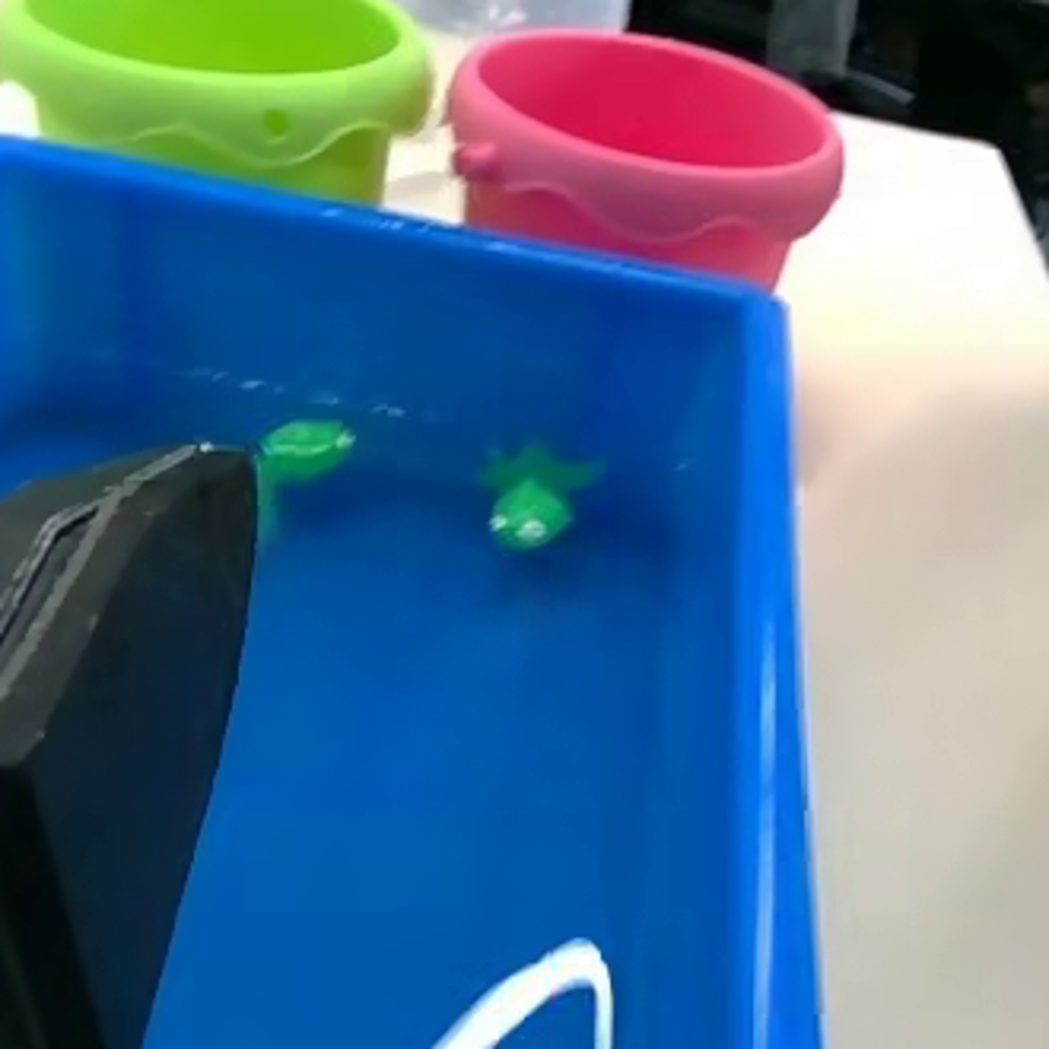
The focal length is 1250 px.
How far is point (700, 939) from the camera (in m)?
0.17
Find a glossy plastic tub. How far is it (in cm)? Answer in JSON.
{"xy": [507, 761], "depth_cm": 24.7}
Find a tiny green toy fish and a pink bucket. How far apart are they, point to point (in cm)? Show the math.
Tiny green toy fish: pixel (532, 510), depth ≈ 30.1 cm
Pink bucket: pixel (710, 176), depth ≈ 31.5 cm
Gap across the image ≈ 9.6 cm
Depth gap = 31.5 - 30.1 = 1.4 cm
Straight-line distance = √(gap across the image² + depth gap²) = √(9.6² + 1.4²) = 9.7 cm
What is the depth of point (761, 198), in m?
0.32
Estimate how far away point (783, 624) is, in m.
0.20
